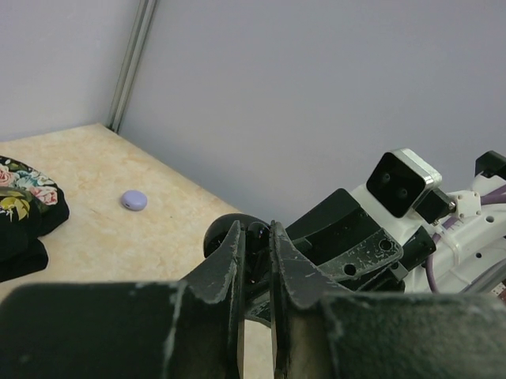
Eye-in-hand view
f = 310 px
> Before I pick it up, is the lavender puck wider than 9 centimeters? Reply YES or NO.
NO
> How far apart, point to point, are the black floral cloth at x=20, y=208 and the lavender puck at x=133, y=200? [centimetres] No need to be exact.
22 centimeters
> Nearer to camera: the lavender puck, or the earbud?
the earbud
